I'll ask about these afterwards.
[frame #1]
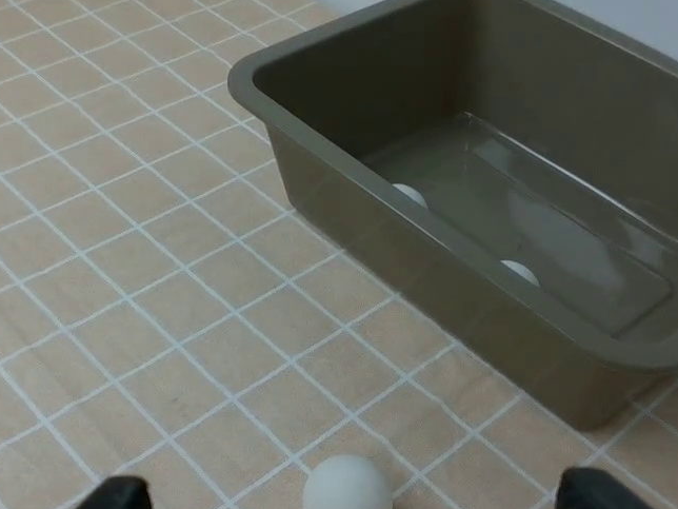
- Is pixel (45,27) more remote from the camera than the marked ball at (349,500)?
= Yes
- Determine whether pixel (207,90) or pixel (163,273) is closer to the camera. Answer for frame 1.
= pixel (163,273)
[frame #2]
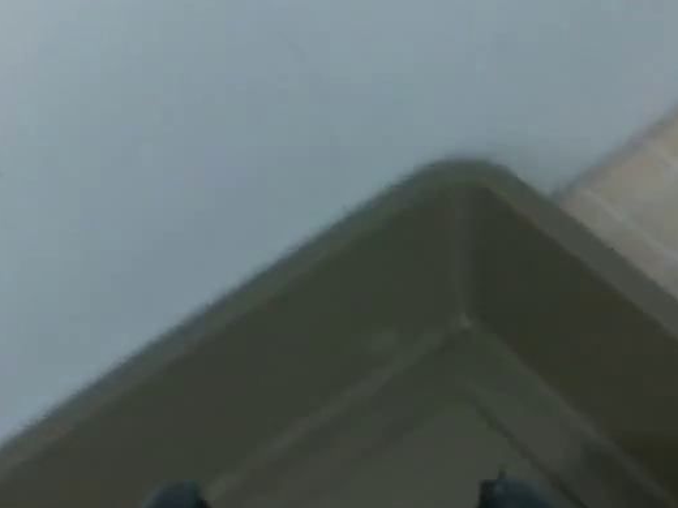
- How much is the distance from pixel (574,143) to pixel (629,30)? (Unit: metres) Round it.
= 0.07
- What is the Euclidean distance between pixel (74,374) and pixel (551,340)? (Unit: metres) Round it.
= 0.22
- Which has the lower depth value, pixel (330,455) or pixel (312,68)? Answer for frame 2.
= pixel (312,68)
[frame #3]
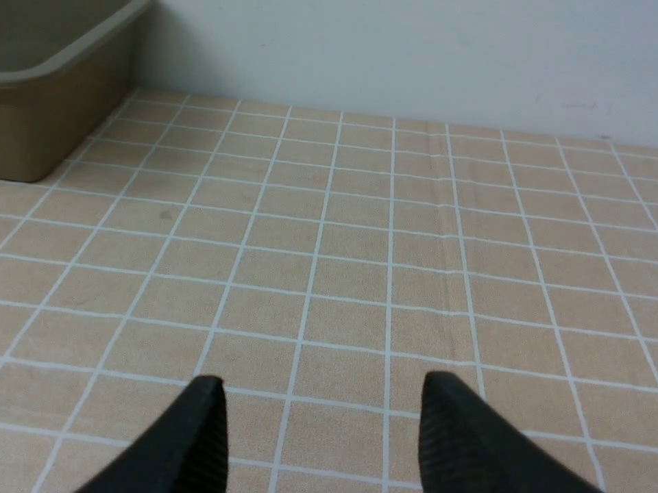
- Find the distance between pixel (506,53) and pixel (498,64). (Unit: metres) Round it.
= 0.01
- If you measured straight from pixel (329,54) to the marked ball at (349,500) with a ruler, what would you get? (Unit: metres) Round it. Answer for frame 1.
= 0.29
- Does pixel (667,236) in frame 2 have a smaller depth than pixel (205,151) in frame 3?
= No
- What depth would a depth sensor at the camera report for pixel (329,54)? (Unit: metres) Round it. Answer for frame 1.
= 0.59
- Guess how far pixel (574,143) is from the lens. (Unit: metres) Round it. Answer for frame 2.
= 0.63
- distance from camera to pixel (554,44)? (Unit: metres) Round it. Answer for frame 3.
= 0.53
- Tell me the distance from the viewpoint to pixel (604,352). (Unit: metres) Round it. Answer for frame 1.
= 0.40
